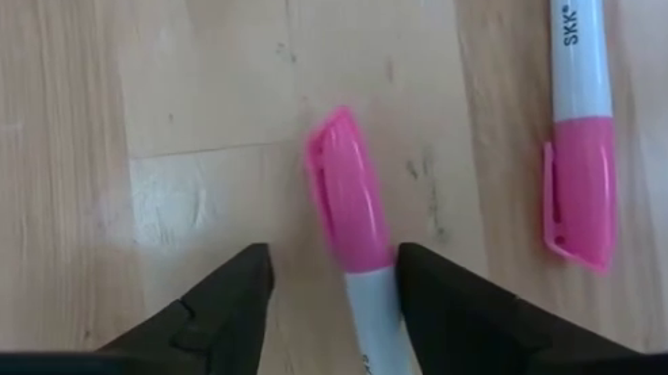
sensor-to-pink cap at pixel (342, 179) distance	9.3 cm
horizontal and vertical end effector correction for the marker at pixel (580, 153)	Right by 5.6 cm, up by 2.9 cm
